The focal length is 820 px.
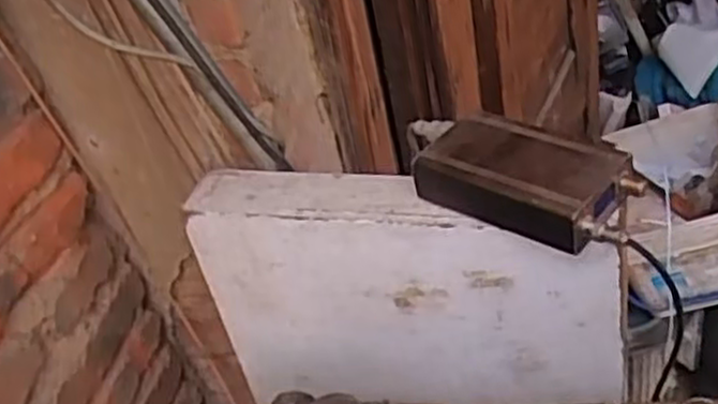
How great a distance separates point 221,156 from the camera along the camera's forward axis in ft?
2.62

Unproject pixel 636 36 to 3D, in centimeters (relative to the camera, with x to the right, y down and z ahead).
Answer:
(63.6, -37.9, 179.8)

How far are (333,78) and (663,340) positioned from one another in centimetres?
62.5

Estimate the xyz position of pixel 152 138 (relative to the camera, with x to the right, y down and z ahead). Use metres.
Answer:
(-0.196, -0.062, 0.823)

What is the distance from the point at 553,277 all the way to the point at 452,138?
0.13 metres

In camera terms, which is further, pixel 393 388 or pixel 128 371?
pixel 128 371

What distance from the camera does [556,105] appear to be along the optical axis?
1310 millimetres

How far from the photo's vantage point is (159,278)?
0.95m

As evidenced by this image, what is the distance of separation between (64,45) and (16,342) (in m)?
0.26

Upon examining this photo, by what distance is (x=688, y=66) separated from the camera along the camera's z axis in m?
1.64

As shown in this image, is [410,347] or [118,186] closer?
[410,347]

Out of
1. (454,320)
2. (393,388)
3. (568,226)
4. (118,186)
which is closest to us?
(568,226)

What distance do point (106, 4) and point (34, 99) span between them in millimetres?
114

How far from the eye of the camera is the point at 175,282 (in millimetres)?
960

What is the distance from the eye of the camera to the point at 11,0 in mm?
736

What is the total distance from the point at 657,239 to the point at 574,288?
465 mm

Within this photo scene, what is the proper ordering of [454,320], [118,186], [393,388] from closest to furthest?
[454,320], [393,388], [118,186]

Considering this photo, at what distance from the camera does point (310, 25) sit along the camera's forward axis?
0.89 metres

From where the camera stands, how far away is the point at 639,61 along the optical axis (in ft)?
5.60

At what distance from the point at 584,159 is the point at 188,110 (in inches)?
14.91

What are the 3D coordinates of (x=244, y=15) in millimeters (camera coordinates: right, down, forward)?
(-102, -170, 753)

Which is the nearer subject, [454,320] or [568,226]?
[568,226]

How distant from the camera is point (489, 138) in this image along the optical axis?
2.047 feet
